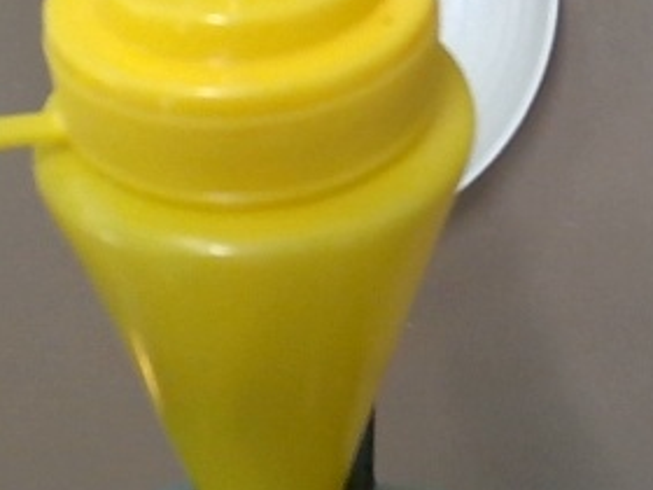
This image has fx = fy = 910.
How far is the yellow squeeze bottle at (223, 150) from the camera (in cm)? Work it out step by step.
Real span: about 3.8 cm
Edges: (59, 225), (443, 50)
Apparent span = sqrt((443 - 59)^2 + (225 - 50)^2) = 422 px
Depth = focal length * real span / apparent span = 910 * 3.8 / 422 = 8.2 cm
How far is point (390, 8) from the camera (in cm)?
8.2
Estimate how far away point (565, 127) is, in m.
0.359
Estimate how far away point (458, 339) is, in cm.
37.5
